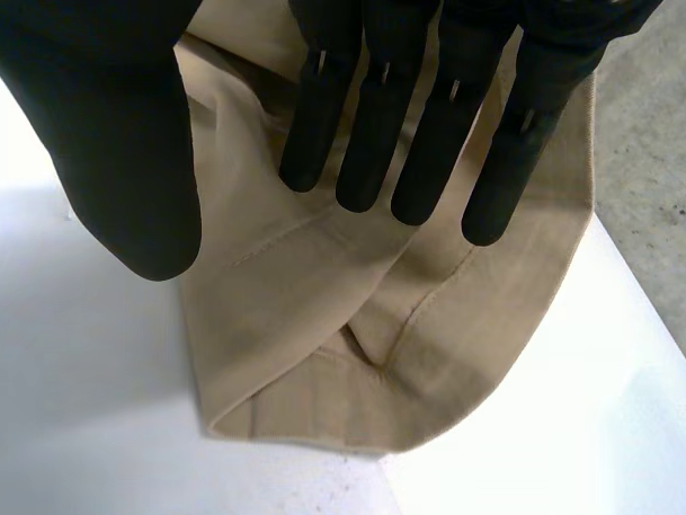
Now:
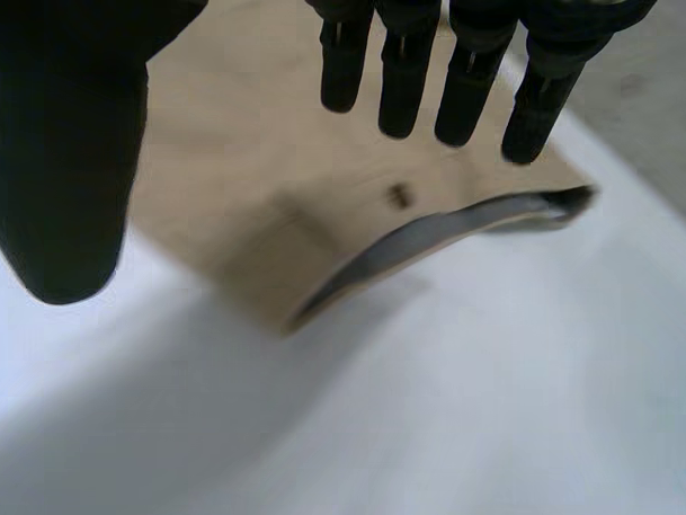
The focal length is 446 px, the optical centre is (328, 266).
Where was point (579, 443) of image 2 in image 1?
out of view
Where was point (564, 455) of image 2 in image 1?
out of view
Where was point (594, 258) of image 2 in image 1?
[612, 396]
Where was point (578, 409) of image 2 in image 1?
out of view
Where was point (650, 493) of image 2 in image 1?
out of view
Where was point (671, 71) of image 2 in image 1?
out of view
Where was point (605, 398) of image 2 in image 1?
out of view
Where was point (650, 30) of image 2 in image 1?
out of view
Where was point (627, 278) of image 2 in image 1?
[644, 433]
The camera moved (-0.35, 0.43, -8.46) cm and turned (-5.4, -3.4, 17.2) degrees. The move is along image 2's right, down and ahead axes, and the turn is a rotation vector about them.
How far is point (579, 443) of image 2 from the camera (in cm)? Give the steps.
Same point in image 1: out of view, so can't triangulate
Depth by eye ≈ 24.8 cm
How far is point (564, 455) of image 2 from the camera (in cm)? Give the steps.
Same point in image 1: out of view, so can't triangulate
Depth by eye ≈ 23.9 cm
